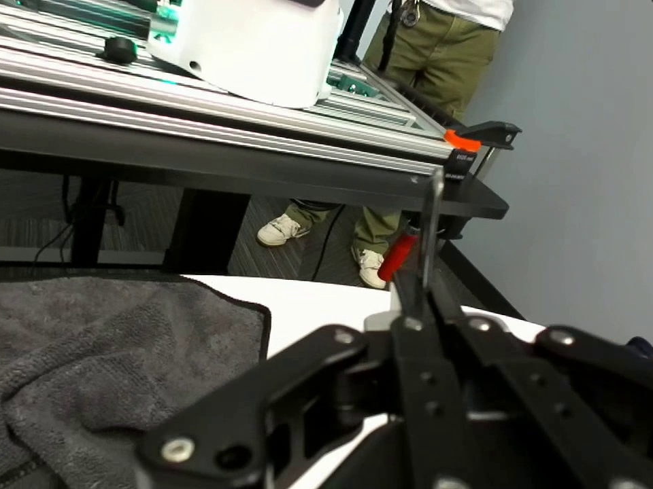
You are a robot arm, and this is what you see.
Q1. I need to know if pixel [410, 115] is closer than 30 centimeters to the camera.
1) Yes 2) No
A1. 2

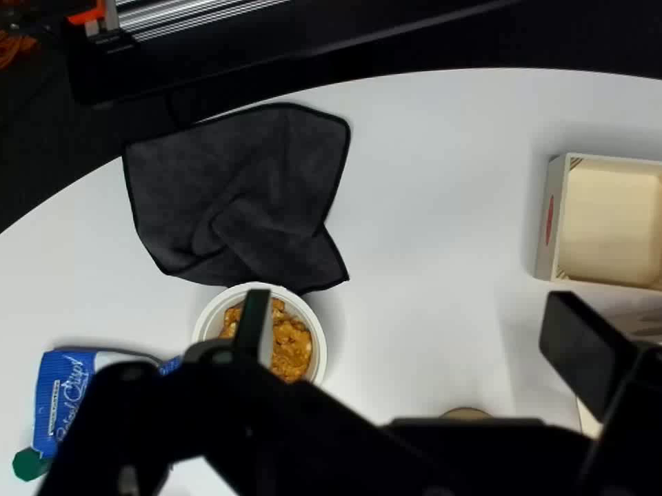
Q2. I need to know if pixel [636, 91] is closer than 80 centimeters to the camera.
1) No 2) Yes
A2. 2

